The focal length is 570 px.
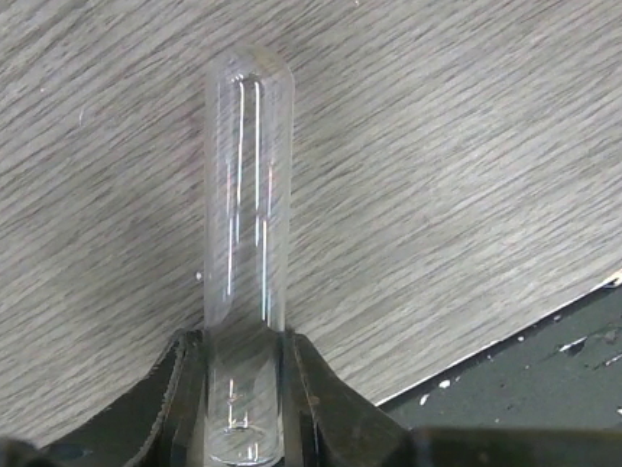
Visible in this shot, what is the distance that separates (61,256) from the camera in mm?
141

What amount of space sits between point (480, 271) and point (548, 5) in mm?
65

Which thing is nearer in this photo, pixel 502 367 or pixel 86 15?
pixel 86 15

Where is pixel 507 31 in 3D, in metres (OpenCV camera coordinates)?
(0.046, -0.047, 0.143)

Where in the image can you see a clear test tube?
(248, 207)

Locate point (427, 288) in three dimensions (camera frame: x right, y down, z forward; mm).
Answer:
(30, 15, 153)

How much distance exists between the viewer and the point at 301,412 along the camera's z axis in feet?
0.316

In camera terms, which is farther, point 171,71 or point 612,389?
point 612,389

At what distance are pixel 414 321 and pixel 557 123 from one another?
0.061 m

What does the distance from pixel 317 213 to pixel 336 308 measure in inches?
1.02

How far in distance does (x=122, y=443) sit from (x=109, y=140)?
83mm

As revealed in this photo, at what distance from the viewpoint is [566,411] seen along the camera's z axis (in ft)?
0.537

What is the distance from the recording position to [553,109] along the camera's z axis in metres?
0.147

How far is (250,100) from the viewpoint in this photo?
0.136m

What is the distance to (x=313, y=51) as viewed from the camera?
0.139 meters

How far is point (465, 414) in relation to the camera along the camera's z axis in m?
0.161

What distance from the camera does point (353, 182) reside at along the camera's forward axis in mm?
145
